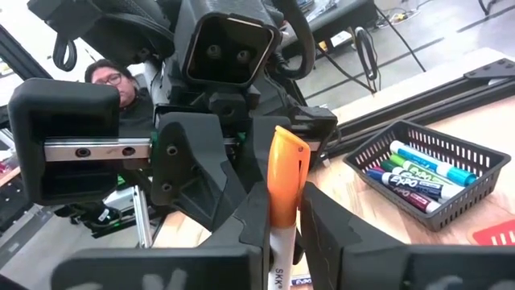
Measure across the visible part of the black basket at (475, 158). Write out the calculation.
True span ≈ 15.0 cm
Opposite edges: (384, 130), (480, 200)
Apparent span = √((480 − 384)² + (200 − 130)²) = 119 px
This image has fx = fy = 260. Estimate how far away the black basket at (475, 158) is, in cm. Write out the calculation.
Depth = focal length × true span ÷ apparent span = 260 × 15.0 ÷ 119 = 32.8 cm
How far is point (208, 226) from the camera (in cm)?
13.0
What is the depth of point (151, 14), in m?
0.18
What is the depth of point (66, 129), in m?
0.12
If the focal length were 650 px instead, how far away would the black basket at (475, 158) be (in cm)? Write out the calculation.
Depth = focal length × true span ÷ apparent span = 650 × 15.0 ÷ 119 = 81.9 cm
